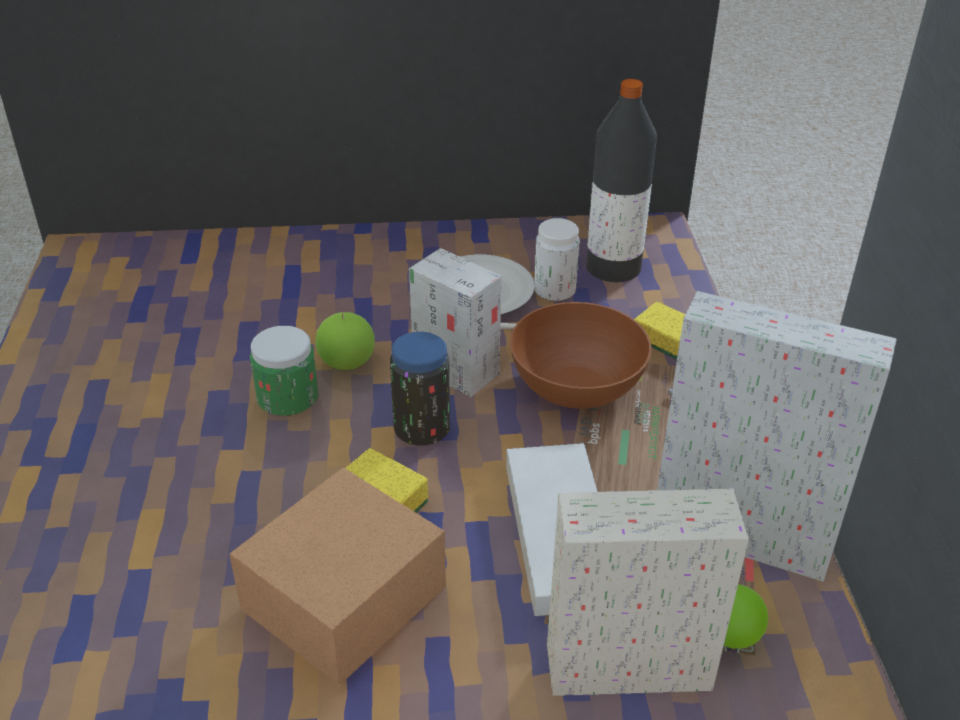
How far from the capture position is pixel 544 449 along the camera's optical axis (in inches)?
53.03

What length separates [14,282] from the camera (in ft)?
9.417

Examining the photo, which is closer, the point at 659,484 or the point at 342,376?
the point at 659,484

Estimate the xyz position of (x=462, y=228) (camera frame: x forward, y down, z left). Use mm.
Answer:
(1817, -221, 29)

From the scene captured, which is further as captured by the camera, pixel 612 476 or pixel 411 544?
pixel 612 476

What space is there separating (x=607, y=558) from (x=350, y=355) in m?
0.606

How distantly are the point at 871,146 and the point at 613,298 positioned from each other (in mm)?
2212

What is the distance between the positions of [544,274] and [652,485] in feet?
1.361

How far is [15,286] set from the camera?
2.856 meters

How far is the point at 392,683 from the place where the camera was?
112.0 centimetres

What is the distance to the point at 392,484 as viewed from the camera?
128.9 centimetres

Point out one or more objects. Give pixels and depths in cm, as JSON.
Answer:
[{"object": "bottle", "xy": [621, 188], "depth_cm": 159.2}]

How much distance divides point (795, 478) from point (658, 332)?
426 mm

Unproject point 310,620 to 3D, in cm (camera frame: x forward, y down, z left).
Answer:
(108.3, 26.1, 17.0)

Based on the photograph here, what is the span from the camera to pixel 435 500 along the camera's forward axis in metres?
1.325

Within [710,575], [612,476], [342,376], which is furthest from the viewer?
[342,376]

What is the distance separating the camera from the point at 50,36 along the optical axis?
1588 millimetres

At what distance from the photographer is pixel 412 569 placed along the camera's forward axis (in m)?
1.140
